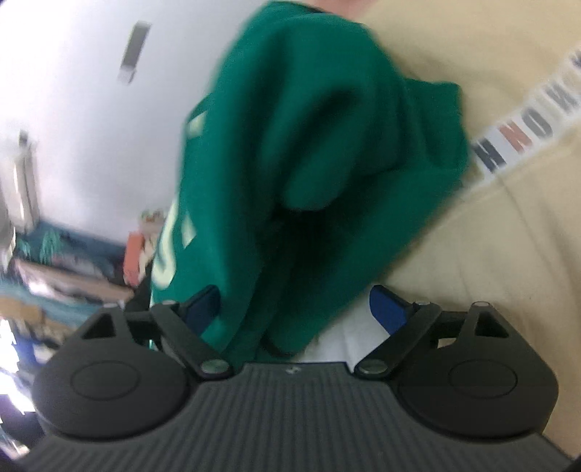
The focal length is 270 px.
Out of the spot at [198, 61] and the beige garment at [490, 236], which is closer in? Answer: the beige garment at [490, 236]
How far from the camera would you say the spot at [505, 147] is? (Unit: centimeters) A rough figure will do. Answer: 11 cm
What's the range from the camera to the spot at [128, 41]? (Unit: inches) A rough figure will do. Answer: 39 in
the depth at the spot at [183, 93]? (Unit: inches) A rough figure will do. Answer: 52 in
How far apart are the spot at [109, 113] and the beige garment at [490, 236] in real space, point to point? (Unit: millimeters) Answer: 1788 mm
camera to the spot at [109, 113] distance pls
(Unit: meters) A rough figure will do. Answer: 1.24 m
